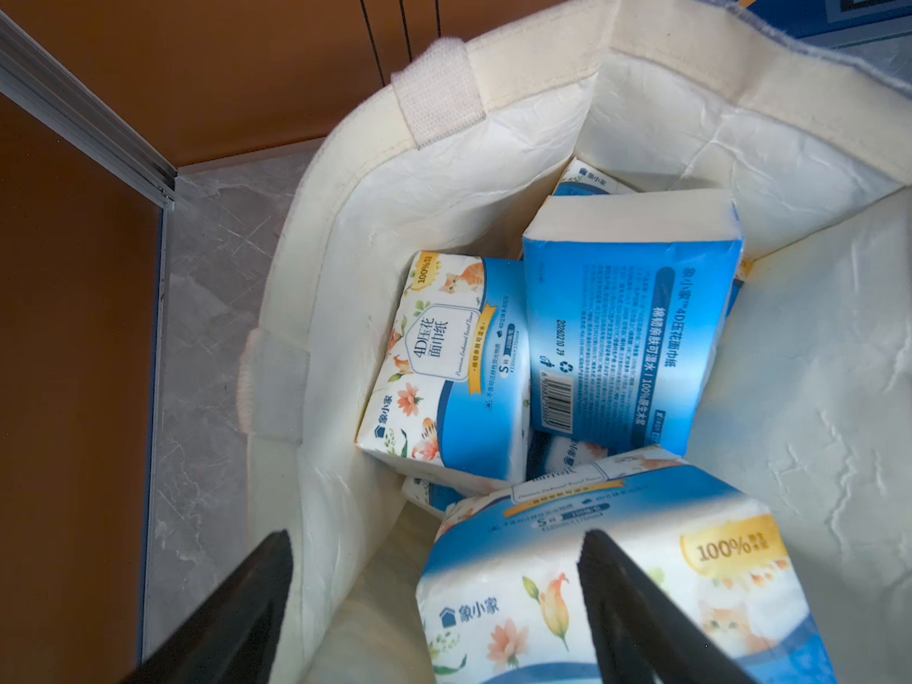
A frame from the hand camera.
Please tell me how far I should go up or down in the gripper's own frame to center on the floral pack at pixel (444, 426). Down: 0.044 meters.
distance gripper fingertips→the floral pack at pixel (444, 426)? 0.109 meters.
